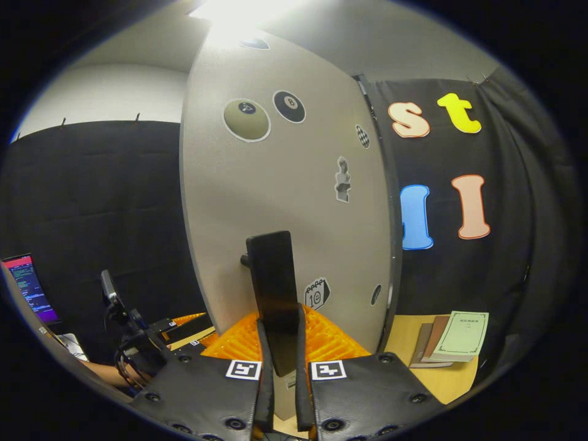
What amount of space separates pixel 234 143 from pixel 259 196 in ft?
0.16

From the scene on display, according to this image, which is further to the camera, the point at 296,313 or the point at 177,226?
the point at 177,226

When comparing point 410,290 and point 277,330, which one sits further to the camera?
point 410,290

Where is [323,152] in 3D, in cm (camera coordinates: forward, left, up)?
(20.0, -3.3, 8.5)

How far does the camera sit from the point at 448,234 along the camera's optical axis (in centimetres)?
59.8

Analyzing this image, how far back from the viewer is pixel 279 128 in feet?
0.51

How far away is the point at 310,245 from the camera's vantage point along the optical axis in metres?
0.17

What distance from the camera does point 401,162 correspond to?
2.301 feet

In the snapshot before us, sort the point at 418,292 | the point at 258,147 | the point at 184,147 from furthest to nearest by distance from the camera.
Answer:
the point at 418,292 → the point at 258,147 → the point at 184,147

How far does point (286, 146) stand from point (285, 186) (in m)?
0.04

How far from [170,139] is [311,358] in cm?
107.1

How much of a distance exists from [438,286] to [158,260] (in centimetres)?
120.4

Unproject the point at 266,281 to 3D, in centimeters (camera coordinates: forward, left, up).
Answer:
(10.6, 1.5, -4.0)

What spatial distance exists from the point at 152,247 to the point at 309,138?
83.1 centimetres

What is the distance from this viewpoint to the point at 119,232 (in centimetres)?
56.4

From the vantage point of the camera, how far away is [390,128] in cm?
71.2

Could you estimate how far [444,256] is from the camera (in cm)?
60.2

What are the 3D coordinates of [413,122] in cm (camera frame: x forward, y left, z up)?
(65.1, -54.3, 50.4)

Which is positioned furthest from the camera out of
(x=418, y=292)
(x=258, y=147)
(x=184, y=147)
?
(x=418, y=292)

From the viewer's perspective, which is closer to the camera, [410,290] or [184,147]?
[184,147]

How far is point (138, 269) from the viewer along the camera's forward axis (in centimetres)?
60.8

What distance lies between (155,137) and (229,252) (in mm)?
983

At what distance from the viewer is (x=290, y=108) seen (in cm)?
16.6
